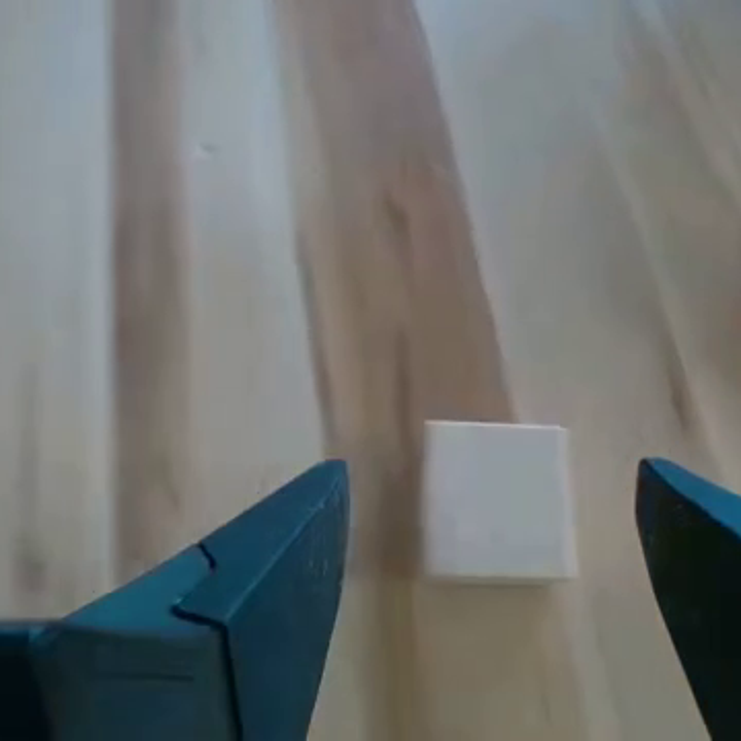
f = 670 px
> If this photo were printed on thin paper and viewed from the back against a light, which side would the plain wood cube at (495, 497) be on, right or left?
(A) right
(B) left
B
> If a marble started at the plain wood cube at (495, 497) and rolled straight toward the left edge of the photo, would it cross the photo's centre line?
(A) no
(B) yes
B
